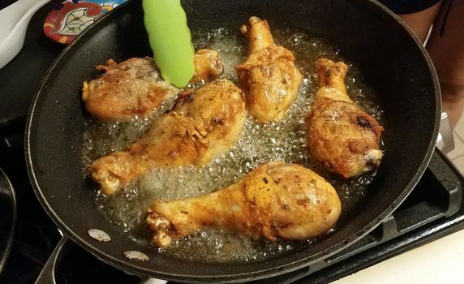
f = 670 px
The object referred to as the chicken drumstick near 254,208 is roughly 13.0 cm long.
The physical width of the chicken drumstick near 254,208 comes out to 4.4 cm.
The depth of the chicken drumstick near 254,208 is 45.0 cm.
